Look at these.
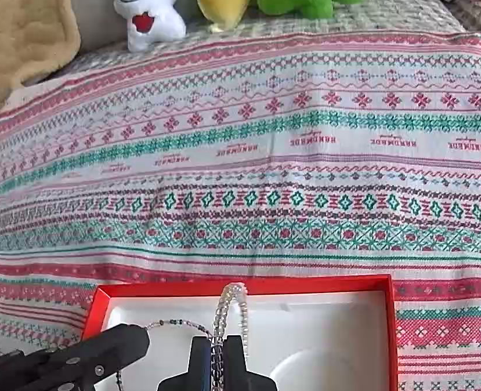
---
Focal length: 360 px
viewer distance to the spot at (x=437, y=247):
21.4 cm.
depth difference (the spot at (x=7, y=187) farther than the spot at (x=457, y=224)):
24.0 cm.
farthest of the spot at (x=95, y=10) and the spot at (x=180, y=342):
The spot at (x=95, y=10).
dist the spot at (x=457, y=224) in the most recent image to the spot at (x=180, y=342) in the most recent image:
20.8 cm.
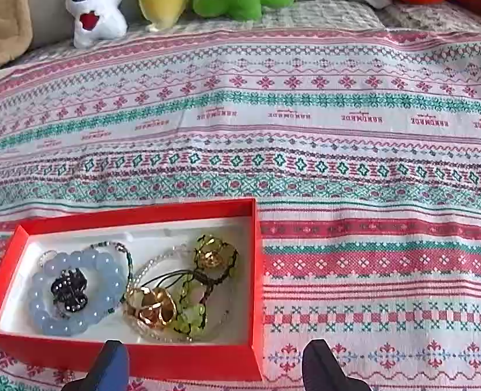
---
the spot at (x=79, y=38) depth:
59.1 cm.
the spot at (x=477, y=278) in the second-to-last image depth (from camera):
19.1 cm.
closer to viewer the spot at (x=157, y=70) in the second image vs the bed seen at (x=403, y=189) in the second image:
The bed seen at (x=403, y=189) in the second image.
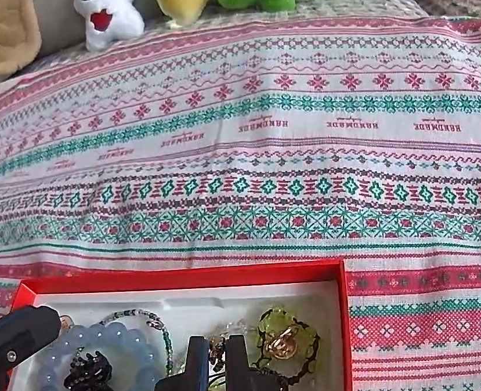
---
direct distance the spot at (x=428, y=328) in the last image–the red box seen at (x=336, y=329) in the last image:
6.7 cm.
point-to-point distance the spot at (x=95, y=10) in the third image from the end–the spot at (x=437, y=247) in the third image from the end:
72.9 cm.
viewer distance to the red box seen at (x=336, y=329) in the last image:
13.4 cm.
